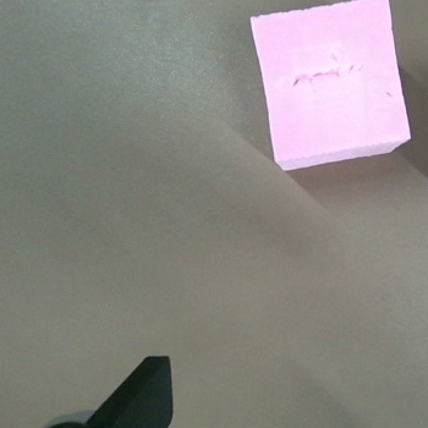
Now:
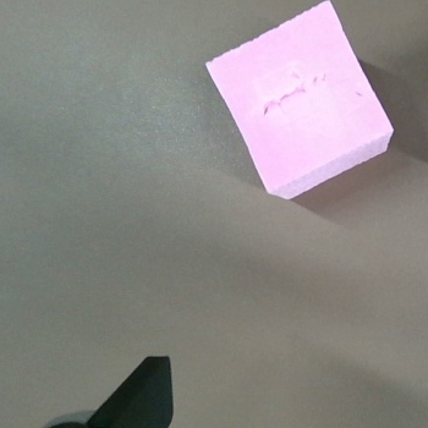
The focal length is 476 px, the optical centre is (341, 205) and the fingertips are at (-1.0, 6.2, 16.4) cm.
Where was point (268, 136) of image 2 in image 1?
[291, 107]
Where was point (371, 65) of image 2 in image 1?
[401, 68]
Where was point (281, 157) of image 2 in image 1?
[298, 131]
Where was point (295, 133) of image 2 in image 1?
[317, 112]
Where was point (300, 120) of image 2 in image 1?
[325, 101]
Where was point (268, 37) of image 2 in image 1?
[319, 12]
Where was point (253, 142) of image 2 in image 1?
[275, 109]
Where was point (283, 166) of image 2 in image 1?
[296, 141]
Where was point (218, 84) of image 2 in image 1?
[256, 43]
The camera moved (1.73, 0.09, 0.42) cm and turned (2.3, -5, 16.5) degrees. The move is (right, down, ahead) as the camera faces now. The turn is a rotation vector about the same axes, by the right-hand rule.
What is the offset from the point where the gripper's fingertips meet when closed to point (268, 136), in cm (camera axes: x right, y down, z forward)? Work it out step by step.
Same point in image 1: (291, 107)
Lens distortion: small
Without the rotation = (291, 107) rotated by (-2.3, 5, -16.5) degrees = (310, 139)
Disparity in x = 310 − 268 = 42 px
Pixels from centre = 310 − 341 = -31 px
Depth = (focal length × move right − pixels from centre × move ahead) / disparity = (476 × 1.73 − (-31) × 0.42) / 42 = (823.48 − (-13.02)) / 42 = 836.5 / 42 = 19.9 cm
Right of the camera = (x − centre x) × depth / focal length = (268 − 341) × 19.9 / 476 = -3.1 cm
Down from the camera = (y − centre y) × depth / focal length = (136 − 205) × 19.9 / 476 = -2.9 cm
From the fingertips = (right, down, depth) − fingertips = (-3.1, -2.9, 19.9) − (-1.0, 6.2, 16.4) = (-2.1, -9.1, 3.5) cm
If I closed now, would that point be between the fingertips? no
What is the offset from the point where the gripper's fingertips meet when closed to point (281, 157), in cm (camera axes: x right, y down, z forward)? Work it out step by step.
Same point in image 1: (298, 131)
Lens distortion: small
Without the rotation = (298, 131) rotated by (-2.3, 5, -16.5) degrees = (323, 160)
Disparity in x = 323 − 281 = 42 px
Pixels from centre = 323 − 341 = -18 px
Depth = (focal length × move right − pixels from centre × move ahead) / disparity = (476 × 1.73 − (-18) × 0.42) / 42 = (823.48 − (-7.56)) / 42 = 831.04 / 42 = 19.8 cm
Right of the camera = (x − centre x) × depth / focal length = (281 − 341) × 19.8 / 476 = -2.5 cm
Down from the camera = (y − centre y) × depth / focal length = (157 − 205) × 19.8 / 476 = -2.0 cm
From the fingertips = (right, down, depth) − fingertips = (-2.5, -2.0, 19.8) − (-1.0, 6.2, 16.4) = (-1.5, -8.2, 3.4) cm
If I closed now, would that point be between the fingertips? no
